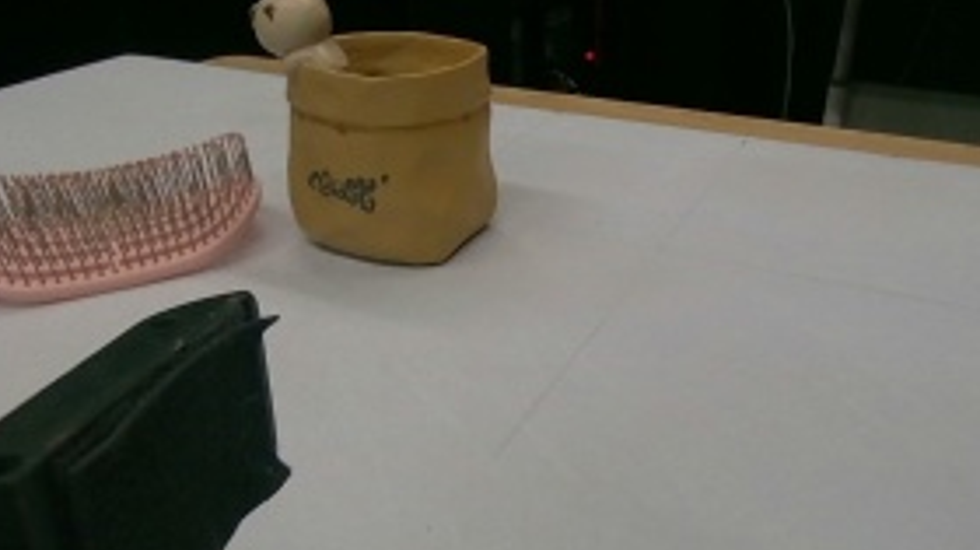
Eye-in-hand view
Determine whether the tan pouch at (x=390, y=148) is wider than 3.9 centimetres. True or false?
true

Estimate the camera's range to the tan pouch at (x=390, y=148). (in cm) A rough figure will do. Say it as you would aloud.
twenty-eight centimetres

